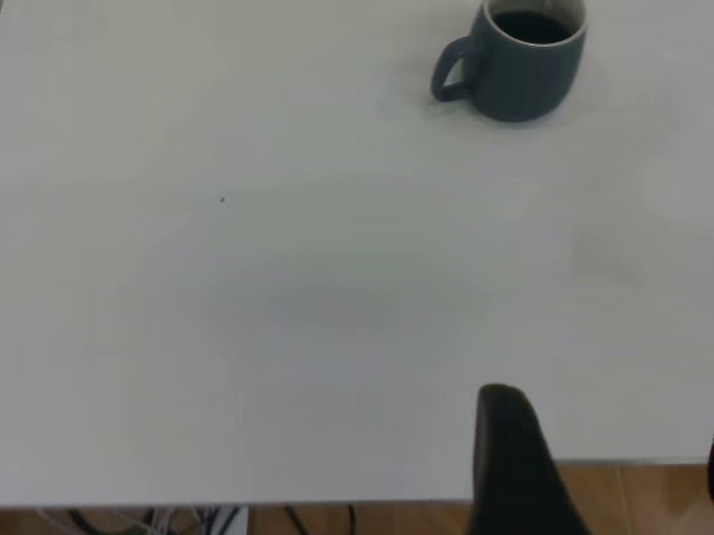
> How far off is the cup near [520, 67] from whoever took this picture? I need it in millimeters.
522 millimeters.
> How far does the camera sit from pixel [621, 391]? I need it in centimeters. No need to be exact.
49 centimeters.
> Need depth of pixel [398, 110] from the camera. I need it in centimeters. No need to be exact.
59 centimeters.
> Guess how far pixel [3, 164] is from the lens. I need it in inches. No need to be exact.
22 inches.
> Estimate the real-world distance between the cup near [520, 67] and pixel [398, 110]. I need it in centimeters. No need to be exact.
11 centimeters.
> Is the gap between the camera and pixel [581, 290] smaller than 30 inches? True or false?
True.
